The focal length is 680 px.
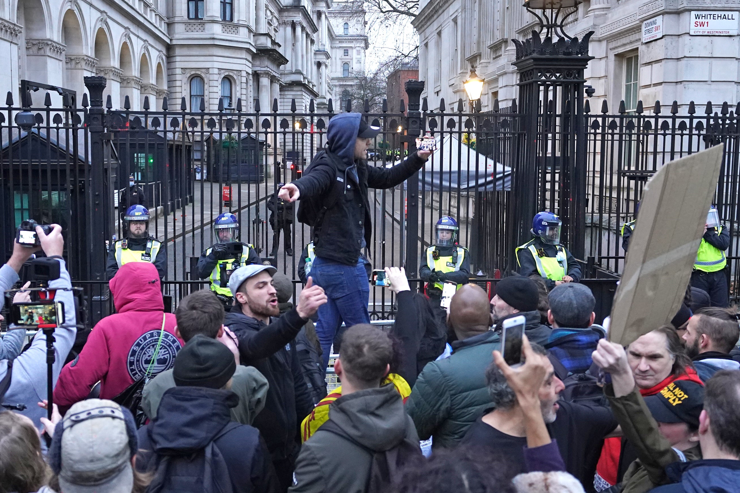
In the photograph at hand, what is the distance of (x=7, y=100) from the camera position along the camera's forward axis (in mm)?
6748

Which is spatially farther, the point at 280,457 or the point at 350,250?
the point at 350,250

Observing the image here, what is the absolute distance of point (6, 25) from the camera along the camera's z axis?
61.0 feet

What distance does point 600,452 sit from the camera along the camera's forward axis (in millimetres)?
3203

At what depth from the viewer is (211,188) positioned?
7.22 m

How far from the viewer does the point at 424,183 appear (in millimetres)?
8536

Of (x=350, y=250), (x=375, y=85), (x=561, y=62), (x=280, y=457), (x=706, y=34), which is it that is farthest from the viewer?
(x=375, y=85)

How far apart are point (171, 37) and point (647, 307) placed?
4738cm

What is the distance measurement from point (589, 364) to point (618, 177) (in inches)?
221

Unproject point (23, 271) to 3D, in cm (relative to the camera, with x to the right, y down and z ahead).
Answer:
(-338, 24, 654)

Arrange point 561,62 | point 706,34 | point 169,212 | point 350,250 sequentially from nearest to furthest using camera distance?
point 350,250 → point 561,62 → point 706,34 → point 169,212

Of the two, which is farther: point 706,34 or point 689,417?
point 706,34

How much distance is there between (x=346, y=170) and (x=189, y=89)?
146 feet

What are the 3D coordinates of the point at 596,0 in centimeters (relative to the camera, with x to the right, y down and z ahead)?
(558, -609, 1702)

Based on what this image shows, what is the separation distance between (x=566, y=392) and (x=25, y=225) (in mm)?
3516

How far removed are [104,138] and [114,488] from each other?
588 centimetres

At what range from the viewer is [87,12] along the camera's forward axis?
27401mm

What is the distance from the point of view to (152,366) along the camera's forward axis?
12.5ft

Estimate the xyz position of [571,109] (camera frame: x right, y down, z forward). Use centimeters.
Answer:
(221, -151, 760)

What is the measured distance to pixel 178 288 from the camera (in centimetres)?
781

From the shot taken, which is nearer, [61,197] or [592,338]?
[592,338]

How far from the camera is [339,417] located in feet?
8.42

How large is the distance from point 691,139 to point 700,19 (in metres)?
6.72
